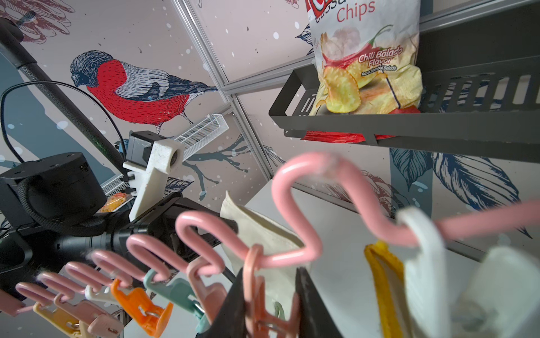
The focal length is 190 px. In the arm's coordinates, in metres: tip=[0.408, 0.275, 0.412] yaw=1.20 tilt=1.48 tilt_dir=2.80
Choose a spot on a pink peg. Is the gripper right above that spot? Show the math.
Pink peg: pixel (260, 304)
Where the gripper would land: (272, 275)
Error right in the picture ~ -0.002 m
Error up in the picture ~ -0.016 m
Picture right, in the arm's axes = (cos(yaw), sin(yaw)) = (cos(1.20), sin(1.20)) = (0.362, 0.932)
Picture up, in the arm's axes = (-sin(yaw), cos(yaw)) = (-0.932, 0.362)
Move = error right * picture right + error up * picture up = -0.002 * (0.362, 0.932) + (-0.016) * (-0.932, 0.362) = (0.014, -0.008) m
New position = tip + move = (0.408, 0.275) + (0.014, -0.008) = (0.422, 0.267) m
Distance to move = sqrt(0.014**2 + (-0.008)**2) = 0.016 m
Lined up (within 0.02 m)? 0.016 < 0.02, so yes
